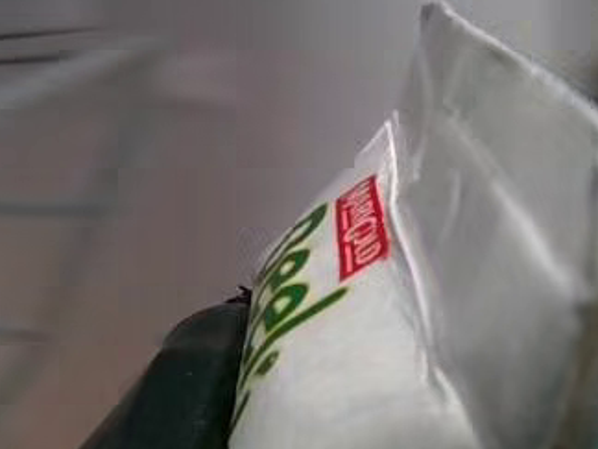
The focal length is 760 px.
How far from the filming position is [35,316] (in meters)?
0.297

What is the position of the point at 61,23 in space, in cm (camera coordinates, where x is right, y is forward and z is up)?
(-7.0, 23.0, 5.9)

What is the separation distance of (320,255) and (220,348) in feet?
0.045

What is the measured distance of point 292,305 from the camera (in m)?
0.073

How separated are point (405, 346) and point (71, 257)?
235 mm

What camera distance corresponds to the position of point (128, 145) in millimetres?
241

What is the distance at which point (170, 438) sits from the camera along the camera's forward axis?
0.211 ft

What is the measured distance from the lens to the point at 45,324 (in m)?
0.298

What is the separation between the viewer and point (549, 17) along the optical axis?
0.170 m

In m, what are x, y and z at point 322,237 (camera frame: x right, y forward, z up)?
(0.003, 0.081, -0.001)

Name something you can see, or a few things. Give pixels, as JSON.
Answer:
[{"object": "juice carton", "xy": [410, 407]}]

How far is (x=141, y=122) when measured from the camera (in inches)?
9.25

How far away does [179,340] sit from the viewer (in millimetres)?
76
